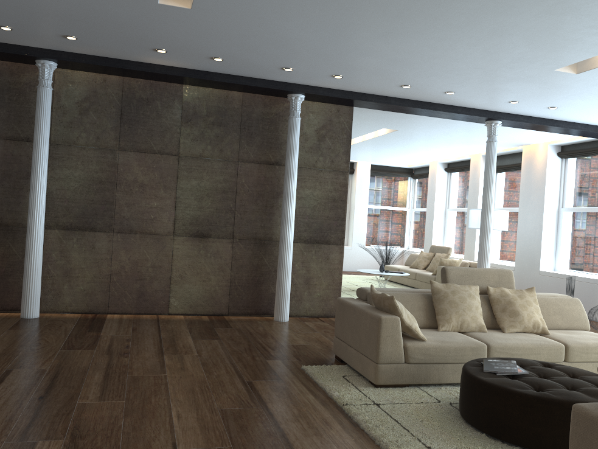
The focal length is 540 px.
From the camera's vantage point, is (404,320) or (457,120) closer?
(404,320)

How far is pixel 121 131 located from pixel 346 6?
11.5ft

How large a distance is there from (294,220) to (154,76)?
2.44m

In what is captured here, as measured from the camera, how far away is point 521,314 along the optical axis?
5.01 m

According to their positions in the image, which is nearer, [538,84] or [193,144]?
[538,84]

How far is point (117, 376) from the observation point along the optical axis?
13.7 ft

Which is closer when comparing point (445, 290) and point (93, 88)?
point (445, 290)

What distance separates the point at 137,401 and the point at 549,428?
2599 millimetres

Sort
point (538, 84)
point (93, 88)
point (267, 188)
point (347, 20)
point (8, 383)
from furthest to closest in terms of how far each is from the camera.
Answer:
point (267, 188) → point (93, 88) → point (538, 84) → point (347, 20) → point (8, 383)

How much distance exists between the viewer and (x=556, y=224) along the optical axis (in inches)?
394

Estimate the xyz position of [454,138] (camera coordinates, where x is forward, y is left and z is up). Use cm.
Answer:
(993, -287, 159)

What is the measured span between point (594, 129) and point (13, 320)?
8151mm

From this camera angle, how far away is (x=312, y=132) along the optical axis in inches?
285

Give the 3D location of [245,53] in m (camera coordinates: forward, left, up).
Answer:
(5.60, 0.56, 1.78)

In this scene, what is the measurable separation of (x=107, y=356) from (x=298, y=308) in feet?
9.92

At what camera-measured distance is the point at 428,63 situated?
18.2ft

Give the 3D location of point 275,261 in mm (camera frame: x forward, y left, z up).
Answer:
(7141, 306, -487)

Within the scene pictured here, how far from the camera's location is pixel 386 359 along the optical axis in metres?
4.25

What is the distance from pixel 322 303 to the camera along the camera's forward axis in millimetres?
7336

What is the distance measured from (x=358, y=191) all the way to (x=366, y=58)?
928 centimetres

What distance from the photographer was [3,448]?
2.83 m

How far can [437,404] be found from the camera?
3932 millimetres

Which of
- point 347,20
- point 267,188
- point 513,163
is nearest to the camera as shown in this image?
point 347,20
